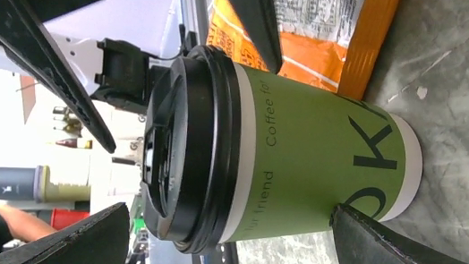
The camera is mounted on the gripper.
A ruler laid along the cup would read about 5 inches.
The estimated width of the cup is 3 inches.
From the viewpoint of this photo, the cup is 5 inches away.
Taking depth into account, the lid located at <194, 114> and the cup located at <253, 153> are 1 inch apart.
